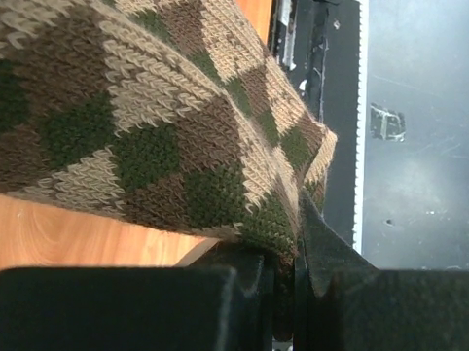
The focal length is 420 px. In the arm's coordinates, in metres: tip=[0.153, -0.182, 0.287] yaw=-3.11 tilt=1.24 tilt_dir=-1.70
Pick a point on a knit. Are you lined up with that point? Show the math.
Knit: at (81, 88)
Going straight down, the gripper lands at: (288, 194)
Error right in the image ≈ -0.065 m
Error up in the image ≈ -0.002 m
Image right, in the arm's axes = (cos(yaw), sin(yaw)) = (cos(-3.11), sin(-3.11)) = (-1.000, -0.032)
Image up, in the arm's axes = (-sin(yaw), cos(yaw)) = (0.032, -1.000)
Move = error right × image right + error up × image up = -0.065 × (-1.000, -0.032) + (-0.002) × (0.032, -1.000) = (0.065, 0.004) m
Target = tip + move = (0.153, -0.182) + (0.065, 0.004) = (0.218, -0.178) m
Distance to move = √(0.065² + 0.004²) = 0.065 m
Lined up (within 0.02 m)? 0.065 ≥ 0.02, so no
